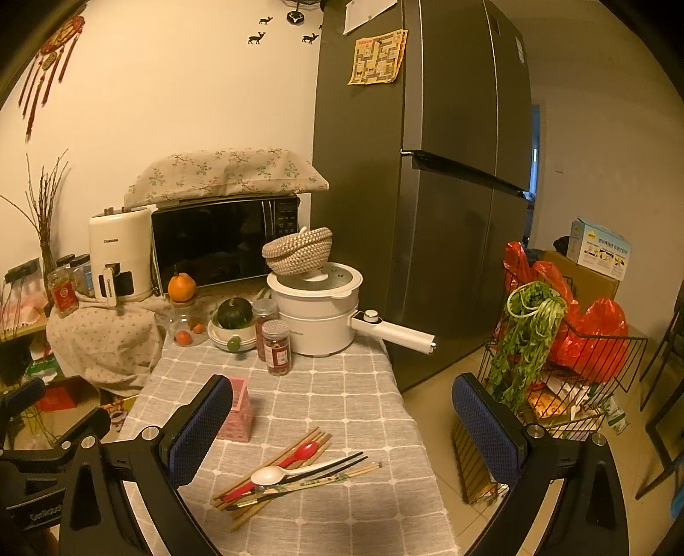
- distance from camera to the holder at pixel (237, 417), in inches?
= 14.5
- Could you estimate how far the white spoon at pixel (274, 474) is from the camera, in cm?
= 32.8
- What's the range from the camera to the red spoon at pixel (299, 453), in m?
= 0.380
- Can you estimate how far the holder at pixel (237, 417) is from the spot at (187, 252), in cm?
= 49.8
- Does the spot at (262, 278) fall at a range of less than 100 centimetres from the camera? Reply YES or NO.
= YES
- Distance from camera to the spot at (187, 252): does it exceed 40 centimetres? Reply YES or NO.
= YES
